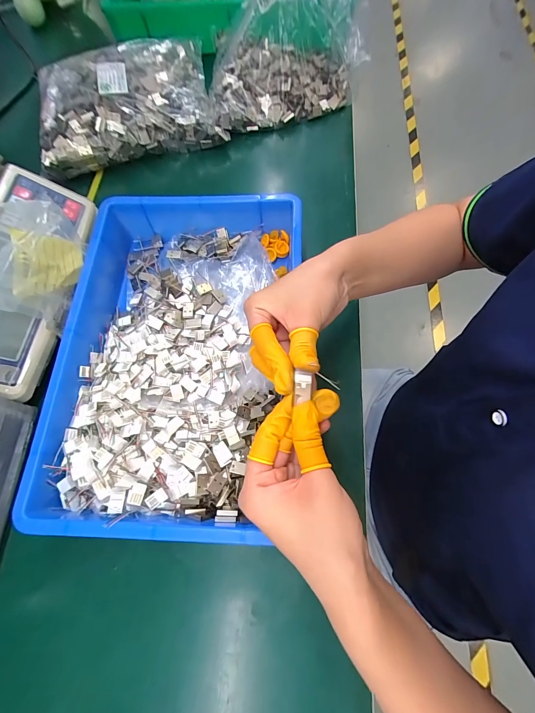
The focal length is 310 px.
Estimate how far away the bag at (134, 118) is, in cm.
49.1
